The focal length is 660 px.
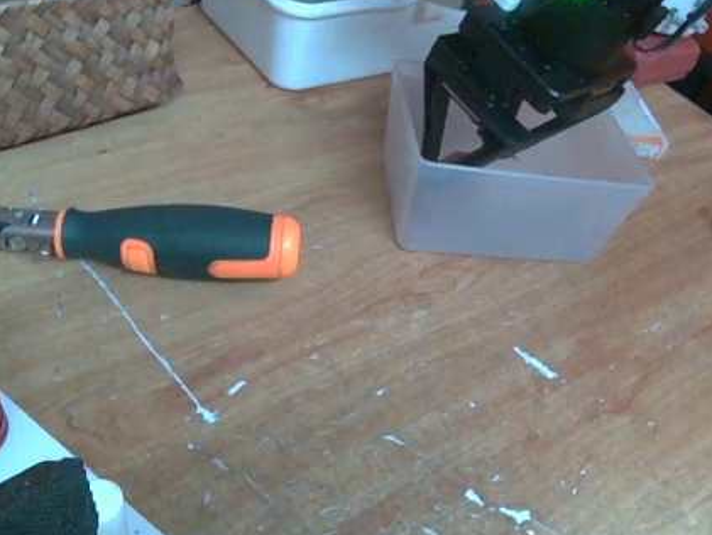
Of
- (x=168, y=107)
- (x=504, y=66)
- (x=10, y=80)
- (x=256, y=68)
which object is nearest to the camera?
(x=504, y=66)

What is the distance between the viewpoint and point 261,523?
0.270m

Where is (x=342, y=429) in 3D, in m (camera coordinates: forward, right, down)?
(0.306, -0.006, 0.074)

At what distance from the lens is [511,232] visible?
0.390 metres

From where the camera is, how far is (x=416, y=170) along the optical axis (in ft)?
1.150

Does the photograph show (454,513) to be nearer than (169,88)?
Yes

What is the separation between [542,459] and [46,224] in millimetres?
266

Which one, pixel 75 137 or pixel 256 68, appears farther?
pixel 256 68

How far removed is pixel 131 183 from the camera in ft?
1.293

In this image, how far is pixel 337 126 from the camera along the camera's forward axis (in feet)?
1.557

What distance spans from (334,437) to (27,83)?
25.0cm

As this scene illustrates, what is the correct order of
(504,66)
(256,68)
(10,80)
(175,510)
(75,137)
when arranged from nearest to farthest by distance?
1. (175,510)
2. (504,66)
3. (10,80)
4. (75,137)
5. (256,68)

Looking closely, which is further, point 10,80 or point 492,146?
point 10,80

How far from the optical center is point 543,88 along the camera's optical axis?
303 millimetres

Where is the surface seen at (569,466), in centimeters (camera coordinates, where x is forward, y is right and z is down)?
(31.2, 10.3, 9.6)

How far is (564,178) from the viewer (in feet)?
1.172

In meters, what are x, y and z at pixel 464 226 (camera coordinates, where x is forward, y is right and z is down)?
(0.382, 0.063, -0.024)

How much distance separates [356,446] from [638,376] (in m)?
0.170

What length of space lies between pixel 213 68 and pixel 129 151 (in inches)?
4.62

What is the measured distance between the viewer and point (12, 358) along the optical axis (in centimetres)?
30.3

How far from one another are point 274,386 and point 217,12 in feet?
1.099

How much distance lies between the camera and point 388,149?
16.71 inches

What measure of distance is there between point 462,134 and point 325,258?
0.121m
